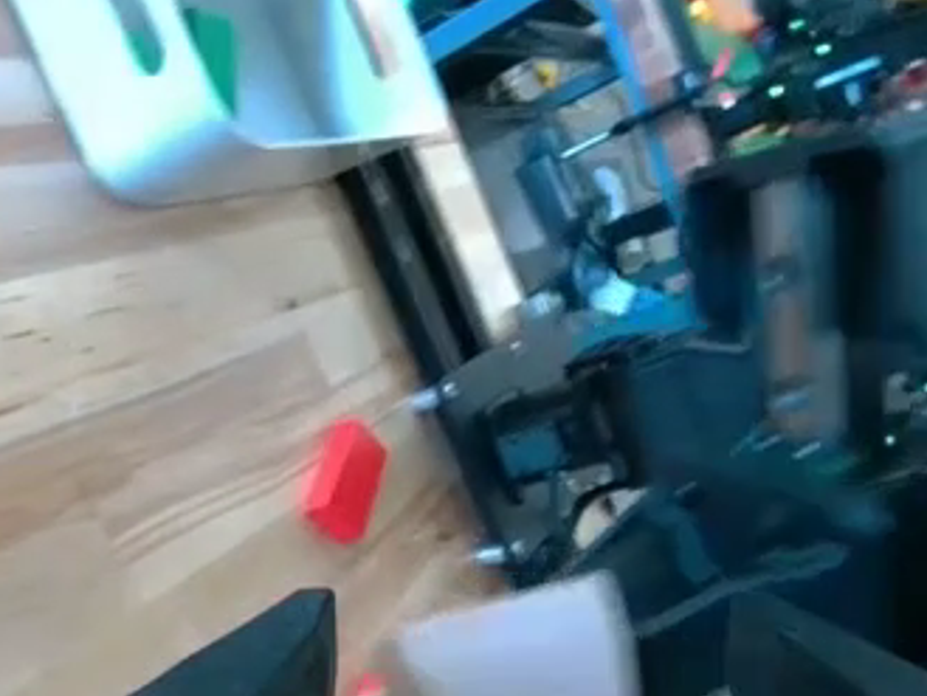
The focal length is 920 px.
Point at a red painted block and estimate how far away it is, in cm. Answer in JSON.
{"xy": [350, 466], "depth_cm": 47.6}
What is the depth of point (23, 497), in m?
0.332
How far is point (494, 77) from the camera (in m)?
2.515
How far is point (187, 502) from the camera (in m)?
0.395
